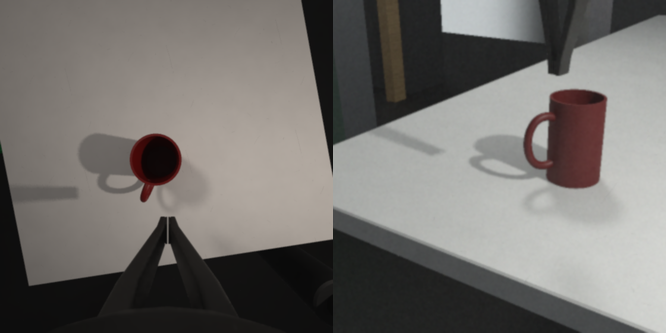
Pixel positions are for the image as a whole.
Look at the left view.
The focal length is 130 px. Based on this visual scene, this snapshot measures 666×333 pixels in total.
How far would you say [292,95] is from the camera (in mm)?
253

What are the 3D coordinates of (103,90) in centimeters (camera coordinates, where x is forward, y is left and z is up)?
(26.9, 12.7, 15.5)

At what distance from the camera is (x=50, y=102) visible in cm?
27.4

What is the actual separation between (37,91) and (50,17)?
0.155 meters

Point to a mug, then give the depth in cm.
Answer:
(154, 161), 26.3 cm

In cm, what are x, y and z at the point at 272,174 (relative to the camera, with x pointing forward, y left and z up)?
(25.7, -20.6, -1.6)

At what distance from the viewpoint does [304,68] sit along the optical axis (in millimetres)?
252

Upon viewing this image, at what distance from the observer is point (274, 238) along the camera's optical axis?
0.849 feet

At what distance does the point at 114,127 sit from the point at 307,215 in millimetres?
415

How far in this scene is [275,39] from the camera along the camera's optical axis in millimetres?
253

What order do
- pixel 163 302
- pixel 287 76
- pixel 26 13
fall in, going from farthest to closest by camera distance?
pixel 163 302 > pixel 26 13 > pixel 287 76

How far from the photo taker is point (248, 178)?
25.9 cm

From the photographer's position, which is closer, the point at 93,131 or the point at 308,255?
the point at 93,131

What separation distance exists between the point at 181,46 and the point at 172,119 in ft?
0.472

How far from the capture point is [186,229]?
0.873 feet

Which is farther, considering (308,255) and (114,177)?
(308,255)

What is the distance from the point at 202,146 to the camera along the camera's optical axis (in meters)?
0.262

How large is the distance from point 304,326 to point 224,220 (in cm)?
165.3
